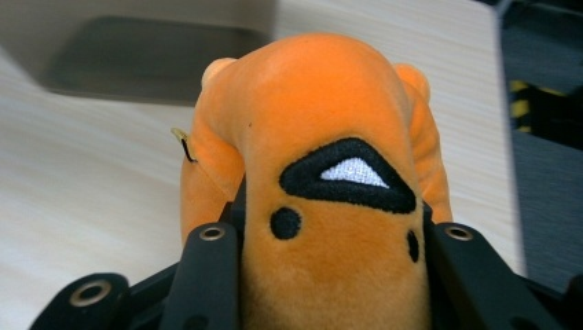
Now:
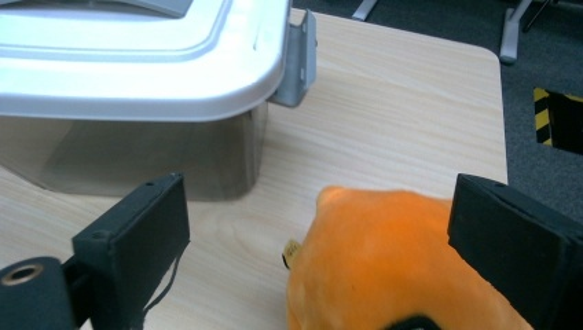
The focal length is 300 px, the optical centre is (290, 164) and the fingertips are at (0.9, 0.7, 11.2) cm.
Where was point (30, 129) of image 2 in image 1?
out of view
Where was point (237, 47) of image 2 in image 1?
out of view
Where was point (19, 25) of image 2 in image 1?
out of view
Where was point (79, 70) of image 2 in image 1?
out of view
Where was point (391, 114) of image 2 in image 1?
[392, 48]
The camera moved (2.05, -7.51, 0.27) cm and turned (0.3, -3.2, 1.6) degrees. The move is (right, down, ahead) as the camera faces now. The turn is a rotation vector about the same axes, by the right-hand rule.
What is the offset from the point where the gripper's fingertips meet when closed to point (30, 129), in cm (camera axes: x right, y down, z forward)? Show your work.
Match in image 1: out of view, so can't triangulate
Estimated depth ≈ 17.3 cm
Right of the camera ≈ -15.2 cm
Down from the camera ≈ -2.0 cm
From the fingertips = (right, down, depth) − fingertips = (-15.2, -2.0, 17.3) − (0.9, 0.7, 11.2) = (-16.1, -2.7, 6.1) cm
Would closing now pinch that exact spot? no
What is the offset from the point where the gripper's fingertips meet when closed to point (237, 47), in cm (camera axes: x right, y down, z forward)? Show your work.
Match in image 1: out of view, so can't triangulate
Estimated depth ≈ 15.7 cm
Right of the camera = (x − centre x) × depth ÷ focal length = (237 − 290) × 15.7 ÷ 300 = -2.8 cm
Down from the camera = (y − centre y) × depth ÷ focal length = (47 − 164) × 15.7 ÷ 300 = -6.1 cm
From the fingertips = (right, down, depth) − fingertips = (-2.8, -6.1, 15.7) − (0.9, 0.7, 11.2) = (-3.7, -6.8, 4.5) cm
Would closing now pinch that exact spot? no
